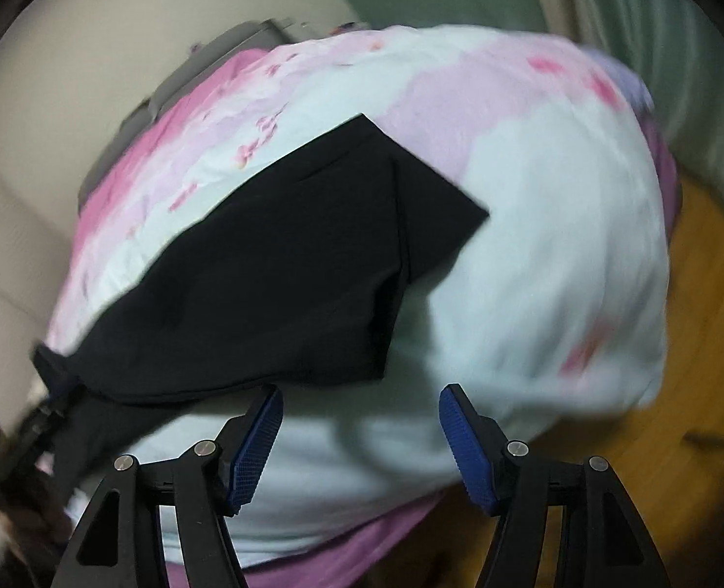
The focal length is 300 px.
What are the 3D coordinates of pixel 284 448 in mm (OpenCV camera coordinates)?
(-38, 76, 131)

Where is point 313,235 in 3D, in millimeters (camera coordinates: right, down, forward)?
(-30, -37, 185)

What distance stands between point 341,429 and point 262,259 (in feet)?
0.395

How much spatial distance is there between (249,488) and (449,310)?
113mm

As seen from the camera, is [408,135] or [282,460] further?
[408,135]

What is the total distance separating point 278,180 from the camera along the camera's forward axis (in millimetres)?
236

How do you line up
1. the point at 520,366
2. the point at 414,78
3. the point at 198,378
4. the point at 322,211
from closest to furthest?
the point at 520,366
the point at 198,378
the point at 322,211
the point at 414,78

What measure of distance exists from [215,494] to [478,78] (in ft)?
0.956

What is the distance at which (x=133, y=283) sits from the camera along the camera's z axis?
1.073 ft

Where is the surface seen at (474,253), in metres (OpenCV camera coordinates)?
(0.058, -0.021, 0.146)

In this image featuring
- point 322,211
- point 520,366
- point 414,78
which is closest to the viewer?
point 520,366

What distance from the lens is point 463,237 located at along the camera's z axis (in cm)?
14.8

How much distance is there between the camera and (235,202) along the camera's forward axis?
24.4 cm

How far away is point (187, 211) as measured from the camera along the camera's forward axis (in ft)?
0.985

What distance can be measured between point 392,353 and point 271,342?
0.209 feet

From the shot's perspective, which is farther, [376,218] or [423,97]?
[423,97]

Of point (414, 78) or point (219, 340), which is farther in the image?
point (414, 78)

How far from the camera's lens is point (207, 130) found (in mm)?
483

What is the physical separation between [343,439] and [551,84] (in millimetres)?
274

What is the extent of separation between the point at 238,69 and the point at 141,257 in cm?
119.1

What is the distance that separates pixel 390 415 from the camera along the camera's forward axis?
128mm

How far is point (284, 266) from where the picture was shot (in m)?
0.182

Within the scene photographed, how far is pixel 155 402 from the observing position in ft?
0.527
